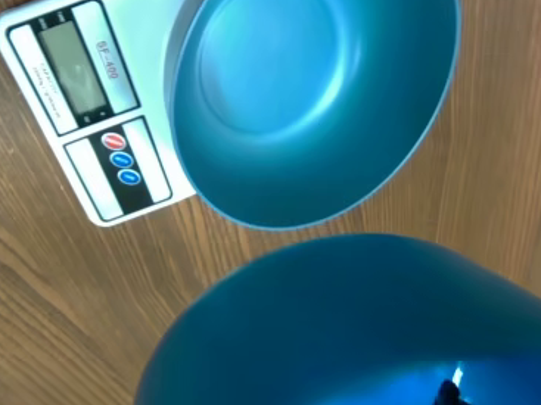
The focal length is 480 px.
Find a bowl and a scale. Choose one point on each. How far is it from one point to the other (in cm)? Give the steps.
Bowl: pixel (322, 103), depth ≈ 32.4 cm
Scale: pixel (92, 109), depth ≈ 29.6 cm
Offset across the image ≈ 15.0 cm
Depth offset = 32.4 − 29.6 = 2.8 cm
Distance = √(offset across the image² + depth offset²) = √(15.0² + 2.8²) = 15.3 cm
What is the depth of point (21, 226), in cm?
34.4
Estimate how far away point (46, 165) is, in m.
0.32
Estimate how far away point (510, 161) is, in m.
0.51
